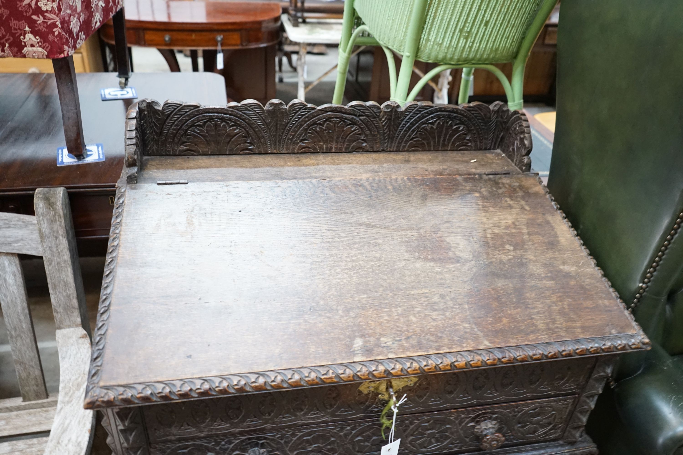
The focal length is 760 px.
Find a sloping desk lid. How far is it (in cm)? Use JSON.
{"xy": [340, 273], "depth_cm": 120.2}
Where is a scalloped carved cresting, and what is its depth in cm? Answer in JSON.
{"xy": [323, 130], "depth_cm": 146.4}
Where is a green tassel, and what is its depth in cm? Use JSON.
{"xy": [384, 419], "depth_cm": 120.2}
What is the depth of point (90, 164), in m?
1.695
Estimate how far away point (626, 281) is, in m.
1.326
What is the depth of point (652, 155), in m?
1.256
